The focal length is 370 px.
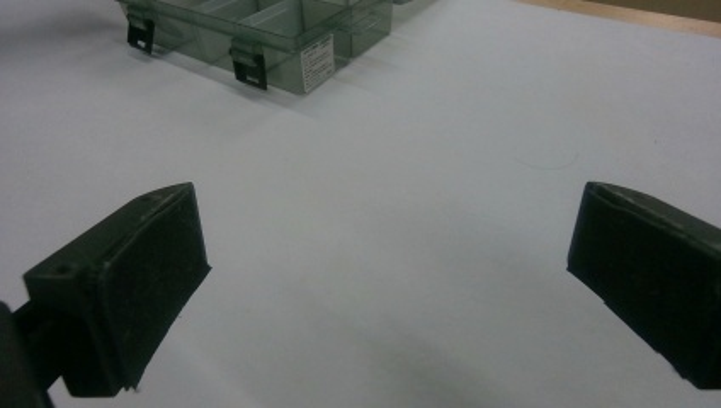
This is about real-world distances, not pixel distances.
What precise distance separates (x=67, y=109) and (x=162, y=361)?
214 mm

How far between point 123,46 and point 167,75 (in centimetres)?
7.8

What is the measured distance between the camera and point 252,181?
203 millimetres

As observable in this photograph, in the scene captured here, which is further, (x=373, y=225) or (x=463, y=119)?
(x=463, y=119)

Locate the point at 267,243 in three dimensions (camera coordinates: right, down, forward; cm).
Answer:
(-4.3, 1.9, 17.5)

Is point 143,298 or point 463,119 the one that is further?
point 463,119

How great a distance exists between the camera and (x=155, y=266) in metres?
0.070

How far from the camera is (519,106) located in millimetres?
246

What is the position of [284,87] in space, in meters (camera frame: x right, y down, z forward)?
(-0.052, -0.081, 0.257)

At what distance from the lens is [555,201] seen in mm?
188

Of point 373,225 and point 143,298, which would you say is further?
point 373,225

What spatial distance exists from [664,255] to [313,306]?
0.387ft

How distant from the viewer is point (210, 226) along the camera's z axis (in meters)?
0.181

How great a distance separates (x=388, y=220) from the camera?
183 mm

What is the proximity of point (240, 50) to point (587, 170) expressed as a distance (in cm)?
22.4

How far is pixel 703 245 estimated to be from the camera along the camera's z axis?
6.2cm

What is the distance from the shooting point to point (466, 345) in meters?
0.140

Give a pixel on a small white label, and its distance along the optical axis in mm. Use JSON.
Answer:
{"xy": [315, 65], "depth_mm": 251}
